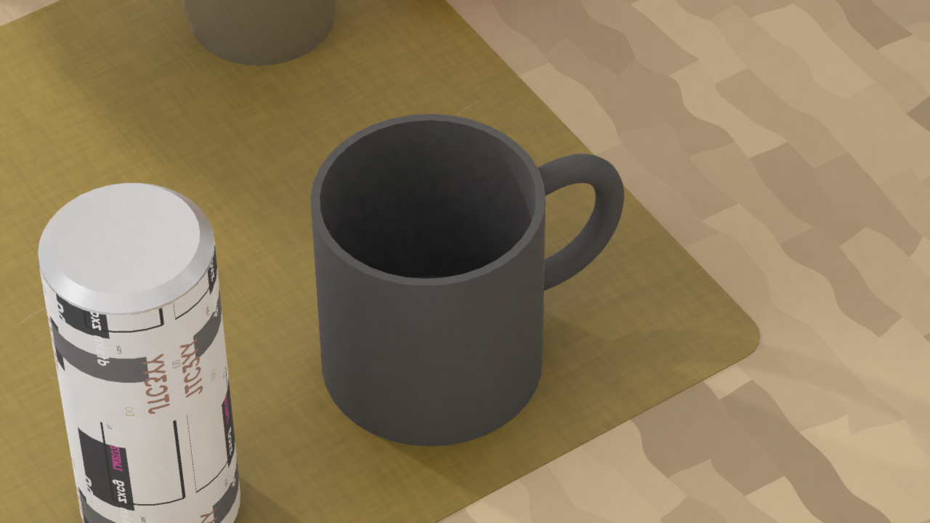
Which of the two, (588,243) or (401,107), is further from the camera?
(401,107)

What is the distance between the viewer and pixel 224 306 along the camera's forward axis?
108.1cm

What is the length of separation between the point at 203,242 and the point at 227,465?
0.098 meters

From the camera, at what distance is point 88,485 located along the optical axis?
0.983 m

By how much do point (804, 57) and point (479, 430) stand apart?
0.222m

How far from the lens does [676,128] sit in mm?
1139

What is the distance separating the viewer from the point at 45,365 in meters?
1.064

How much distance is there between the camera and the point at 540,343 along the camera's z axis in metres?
1.045

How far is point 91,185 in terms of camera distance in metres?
1.121

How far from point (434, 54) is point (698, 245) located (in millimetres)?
137

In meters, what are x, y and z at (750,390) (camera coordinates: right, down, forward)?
(0.098, 0.044, 1.055)

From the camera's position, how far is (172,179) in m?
1.123

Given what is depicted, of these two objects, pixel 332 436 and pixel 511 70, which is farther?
pixel 511 70

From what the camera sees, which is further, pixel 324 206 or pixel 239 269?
pixel 239 269

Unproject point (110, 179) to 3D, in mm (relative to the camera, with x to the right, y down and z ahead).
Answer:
(-130, -30, 1123)

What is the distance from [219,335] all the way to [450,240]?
14.4 cm

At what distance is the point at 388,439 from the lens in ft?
3.414
